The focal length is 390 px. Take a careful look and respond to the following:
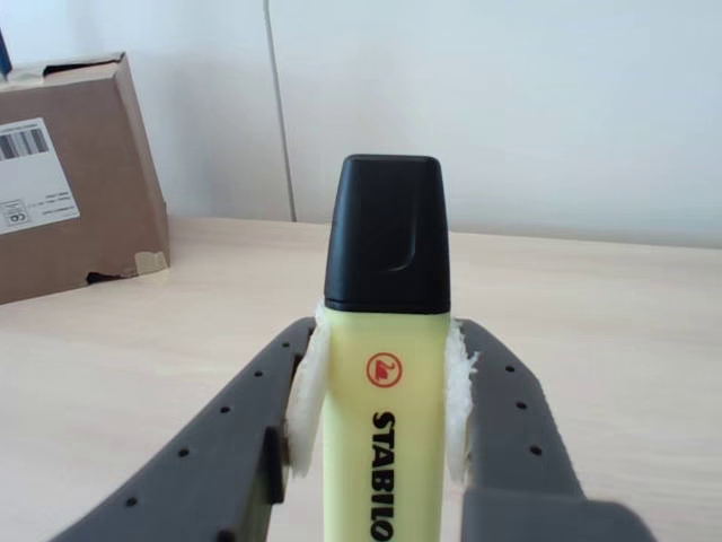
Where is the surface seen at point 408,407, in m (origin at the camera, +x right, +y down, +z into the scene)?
(0.022, 0.031, 0.109)

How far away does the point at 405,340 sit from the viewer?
0.11m

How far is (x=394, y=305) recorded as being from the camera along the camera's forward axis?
0.349 feet

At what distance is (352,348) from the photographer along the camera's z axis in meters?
0.11

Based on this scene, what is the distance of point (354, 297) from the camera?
107 mm

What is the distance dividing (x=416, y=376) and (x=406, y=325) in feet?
0.05

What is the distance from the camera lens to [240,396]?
0.09m

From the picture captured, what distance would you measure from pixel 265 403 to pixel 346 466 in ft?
0.14

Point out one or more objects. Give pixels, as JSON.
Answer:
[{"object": "cardboard box", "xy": [68, 180]}, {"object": "plain white wall", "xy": [507, 101]}]

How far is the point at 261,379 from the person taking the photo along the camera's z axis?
9.3 centimetres

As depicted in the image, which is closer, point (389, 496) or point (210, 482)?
point (210, 482)

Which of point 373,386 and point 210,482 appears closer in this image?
point 210,482

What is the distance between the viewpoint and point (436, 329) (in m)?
0.11

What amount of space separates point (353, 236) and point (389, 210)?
0.01 meters

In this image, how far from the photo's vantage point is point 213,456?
72 mm

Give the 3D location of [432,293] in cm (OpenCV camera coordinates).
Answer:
(2.8, -0.1, 10.7)
